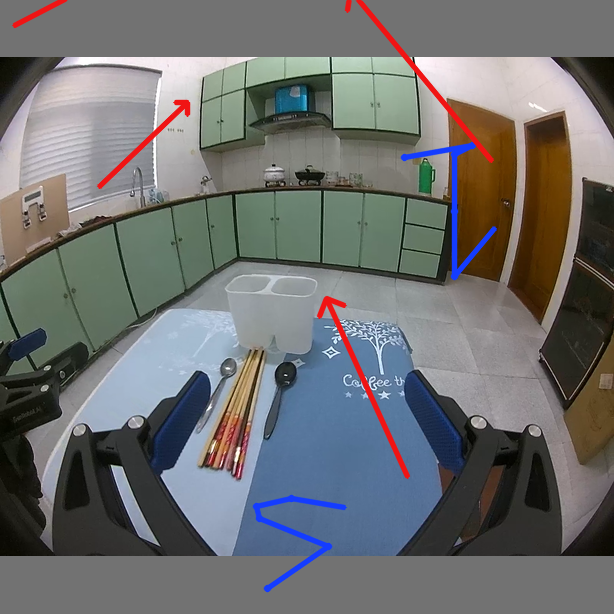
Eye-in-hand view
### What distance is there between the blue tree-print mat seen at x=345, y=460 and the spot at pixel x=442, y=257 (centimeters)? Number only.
202.0

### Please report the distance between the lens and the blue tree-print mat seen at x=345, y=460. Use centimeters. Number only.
24.2

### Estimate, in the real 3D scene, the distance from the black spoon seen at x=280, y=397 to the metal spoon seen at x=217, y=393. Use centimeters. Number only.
10.1

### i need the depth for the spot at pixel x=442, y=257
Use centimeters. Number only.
178.9

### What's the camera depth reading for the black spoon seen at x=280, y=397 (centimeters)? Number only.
33.3

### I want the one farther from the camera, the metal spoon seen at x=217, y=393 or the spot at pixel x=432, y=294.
spot at pixel x=432, y=294

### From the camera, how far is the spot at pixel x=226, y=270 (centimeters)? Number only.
224.2

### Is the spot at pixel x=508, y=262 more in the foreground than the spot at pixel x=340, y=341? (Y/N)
N

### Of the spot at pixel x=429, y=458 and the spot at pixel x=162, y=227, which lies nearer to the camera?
spot at pixel x=429, y=458

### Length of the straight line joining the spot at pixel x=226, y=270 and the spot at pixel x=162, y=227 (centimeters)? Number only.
90.8

